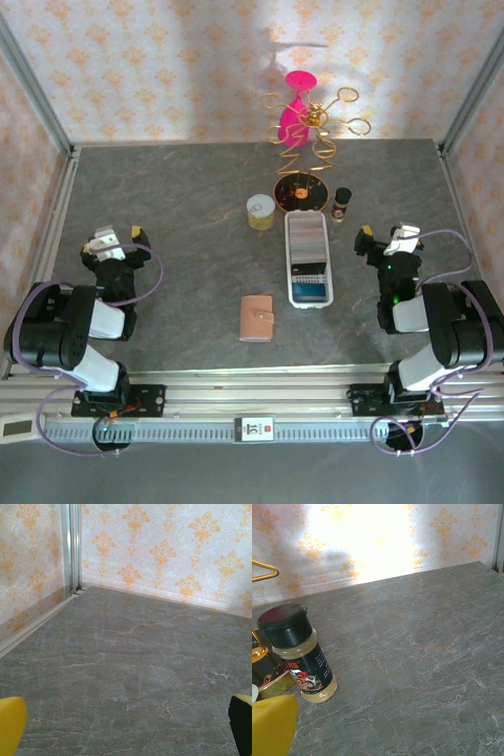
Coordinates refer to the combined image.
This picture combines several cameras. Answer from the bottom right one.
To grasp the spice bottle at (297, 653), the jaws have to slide left.
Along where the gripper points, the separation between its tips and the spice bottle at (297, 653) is 8.8 centimeters.
